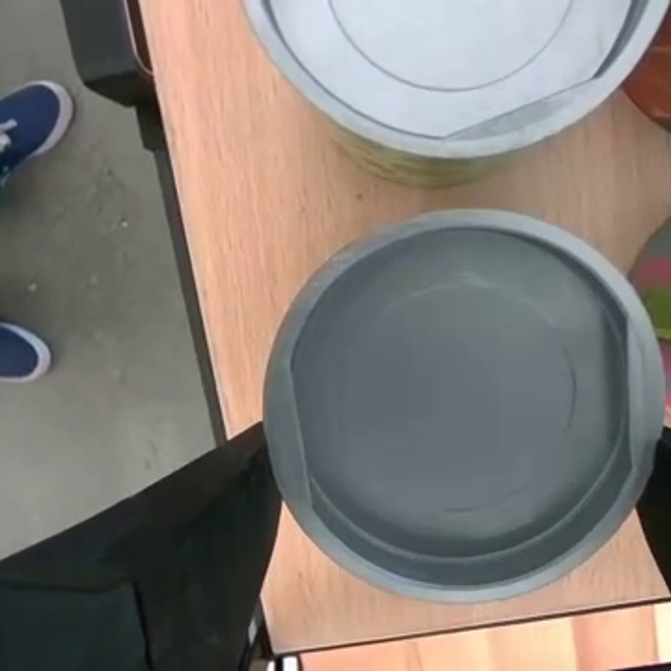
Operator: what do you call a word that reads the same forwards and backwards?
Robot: it's called a palindrome, like 'level'.
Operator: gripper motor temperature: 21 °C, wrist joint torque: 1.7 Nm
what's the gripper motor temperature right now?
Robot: 21 °c
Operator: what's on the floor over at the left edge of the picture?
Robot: a pair of blue shoes with white soles
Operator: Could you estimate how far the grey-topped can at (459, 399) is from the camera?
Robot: Around 10.1 cm
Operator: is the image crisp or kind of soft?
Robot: a bit soft and blurry
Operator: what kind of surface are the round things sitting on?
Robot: they're on a light brown wood-look tabletop.
